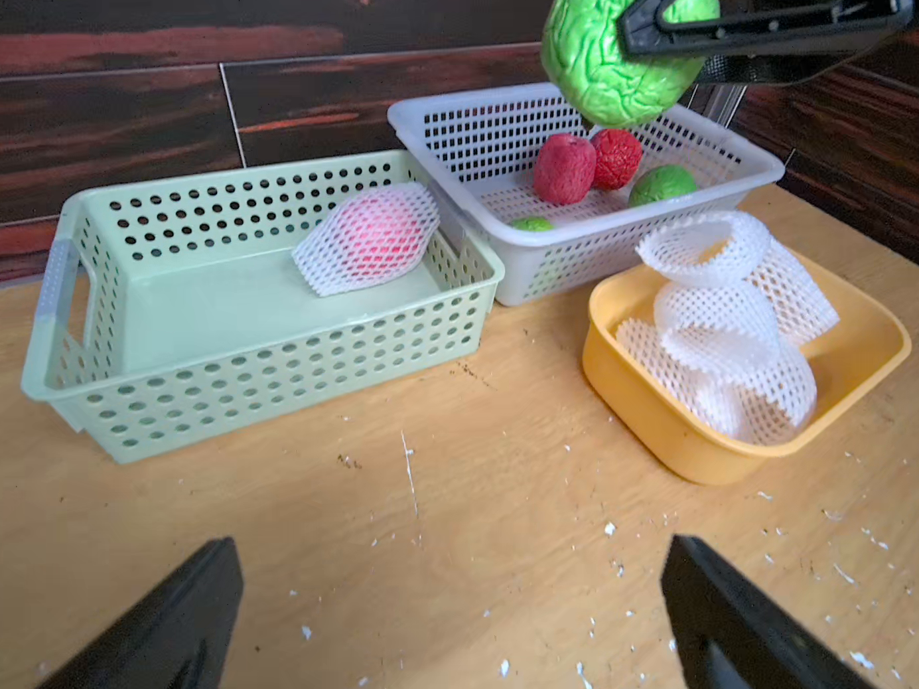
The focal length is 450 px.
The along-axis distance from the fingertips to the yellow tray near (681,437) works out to 6.5 in.
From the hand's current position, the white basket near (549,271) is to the right.
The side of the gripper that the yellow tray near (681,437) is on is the right.
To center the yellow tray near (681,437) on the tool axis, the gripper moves 6.1 in right and 4.5 in down.
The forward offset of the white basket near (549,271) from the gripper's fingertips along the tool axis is 11.8 in.
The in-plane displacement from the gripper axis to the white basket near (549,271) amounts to 3.7 in right and 2.4 in down.
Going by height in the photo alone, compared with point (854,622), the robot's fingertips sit higher.
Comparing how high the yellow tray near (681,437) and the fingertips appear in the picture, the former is higher.
